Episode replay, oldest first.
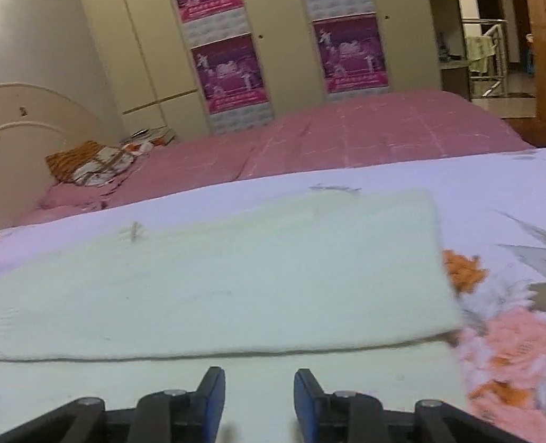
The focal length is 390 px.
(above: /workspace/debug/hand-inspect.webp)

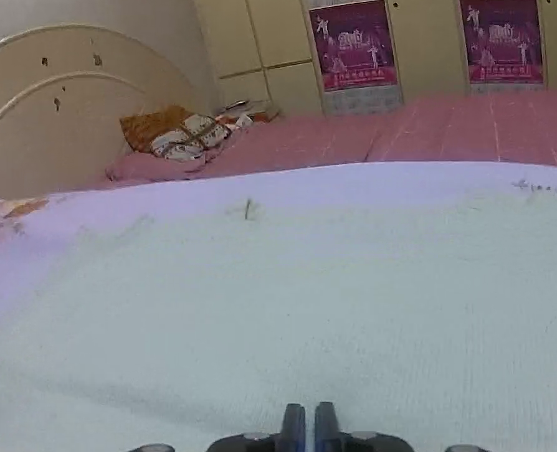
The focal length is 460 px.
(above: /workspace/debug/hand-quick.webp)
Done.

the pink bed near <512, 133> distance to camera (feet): 3.8
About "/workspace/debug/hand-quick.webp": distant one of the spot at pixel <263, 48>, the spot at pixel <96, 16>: spot at pixel <263, 48>
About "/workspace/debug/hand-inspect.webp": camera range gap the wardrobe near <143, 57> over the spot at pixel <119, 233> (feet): 5.8
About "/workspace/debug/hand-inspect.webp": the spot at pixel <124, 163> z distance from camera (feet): 5.7
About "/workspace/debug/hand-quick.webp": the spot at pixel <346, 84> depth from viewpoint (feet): 7.3
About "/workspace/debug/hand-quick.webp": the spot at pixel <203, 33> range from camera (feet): 7.5
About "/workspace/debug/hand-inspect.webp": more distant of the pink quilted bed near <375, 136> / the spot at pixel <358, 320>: pink quilted bed near <375, 136>
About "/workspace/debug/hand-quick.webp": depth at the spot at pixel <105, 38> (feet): 5.2
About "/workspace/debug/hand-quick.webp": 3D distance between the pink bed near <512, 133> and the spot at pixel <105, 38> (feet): 4.7
